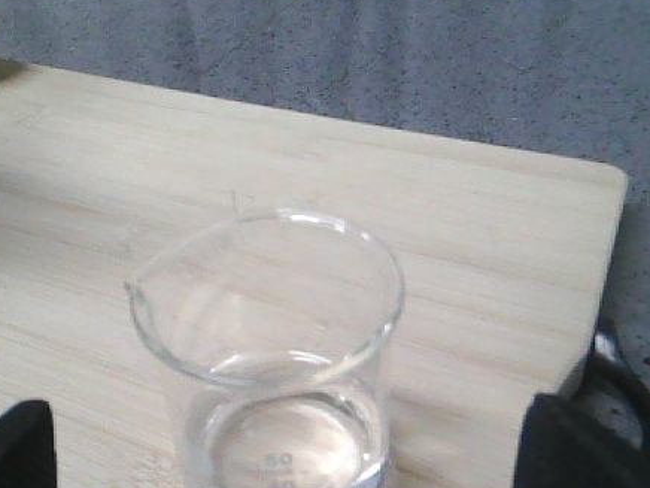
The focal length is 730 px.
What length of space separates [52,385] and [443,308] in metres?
0.111

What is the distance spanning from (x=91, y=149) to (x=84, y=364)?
0.415 feet

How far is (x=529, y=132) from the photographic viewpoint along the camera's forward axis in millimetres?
336

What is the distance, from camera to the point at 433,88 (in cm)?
37.8

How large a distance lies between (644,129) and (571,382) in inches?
7.10

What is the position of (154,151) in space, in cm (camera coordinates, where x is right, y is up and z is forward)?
(-7.0, 3.8, 29.6)

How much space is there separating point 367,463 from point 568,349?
6.9 centimetres

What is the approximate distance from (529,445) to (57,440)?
0.383ft

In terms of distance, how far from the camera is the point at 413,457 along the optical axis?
0.566 feet

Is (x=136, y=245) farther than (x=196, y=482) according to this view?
Yes

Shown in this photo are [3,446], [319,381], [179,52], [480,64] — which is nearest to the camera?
[3,446]

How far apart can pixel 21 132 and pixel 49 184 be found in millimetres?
50

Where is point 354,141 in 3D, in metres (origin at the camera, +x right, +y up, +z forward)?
(0.012, 0.042, 0.297)

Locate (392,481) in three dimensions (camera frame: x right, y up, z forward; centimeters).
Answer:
(1.5, -5.4, 16.7)

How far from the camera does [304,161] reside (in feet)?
0.936

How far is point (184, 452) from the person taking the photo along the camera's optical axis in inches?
6.57

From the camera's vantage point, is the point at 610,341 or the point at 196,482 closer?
the point at 196,482

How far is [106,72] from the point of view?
0.408 m

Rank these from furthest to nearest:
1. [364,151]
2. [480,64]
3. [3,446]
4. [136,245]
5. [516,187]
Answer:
[480,64], [364,151], [516,187], [136,245], [3,446]

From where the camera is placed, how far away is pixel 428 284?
22.4 centimetres

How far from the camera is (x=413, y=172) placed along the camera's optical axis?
0.907 ft

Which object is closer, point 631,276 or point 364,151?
point 631,276

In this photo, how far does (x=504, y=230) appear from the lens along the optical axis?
0.245m
